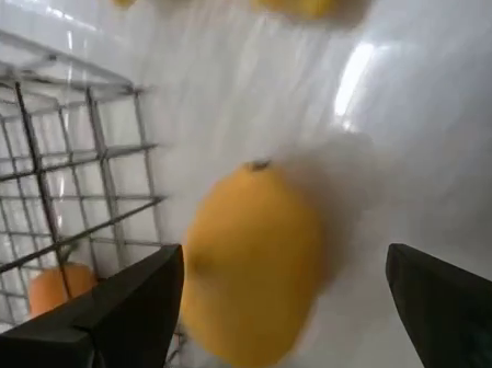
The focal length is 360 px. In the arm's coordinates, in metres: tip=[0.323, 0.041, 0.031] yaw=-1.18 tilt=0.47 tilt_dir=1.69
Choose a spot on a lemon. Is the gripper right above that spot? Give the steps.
Lemon: at (254, 263)
Spot straight below the gripper: (296, 252)
Error right in the picture ≈ -0.011 m
Error up in the picture ≈ -0.004 m
Picture right, in the arm's axes = (cos(yaw), sin(yaw)) = (cos(-1.18), sin(-1.18)) = (0.381, -0.925)
Picture up, in the arm's axes = (-sin(yaw), cos(yaw)) = (0.925, 0.381)
Move = error right × picture right + error up × picture up = -0.011 × (0.381, -0.925) + (-0.004) × (0.925, 0.381) = (-0.008, 0.009) m
Goal = tip + move = (0.323, 0.041) + (-0.008, 0.009) = (0.315, 0.050) m
Length of the move = √((-0.008)² + 0.009²) = 0.012 m
Lined up (within 0.02 m)? 0.012 < 0.02, so yes
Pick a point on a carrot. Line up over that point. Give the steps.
Carrot: at (57, 290)
Spot straight below the gripper: (296, 252)
Error right in the picture ≈ -0.122 m
Error up in the picture ≈ -0.039 m
Picture right, in the arm's axes = (cos(yaw), sin(yaw)) = (cos(-1.18), sin(-1.18)) = (0.381, -0.925)
Picture up, in the arm's axes = (-sin(yaw), cos(yaw)) = (0.925, 0.381)
Move = error right × picture right + error up × picture up = -0.122 × (0.381, -0.925) + (-0.039) × (0.925, 0.381) = (-0.083, 0.098) m
Goal = tip + move = (0.323, 0.041) + (-0.083, 0.098) = (0.240, 0.139) m
Length of the move = √((-0.083)² + 0.098²) = 0.128 m
Lined up to begin with (within 0.02 m)? 0.128 ≥ 0.02, so no
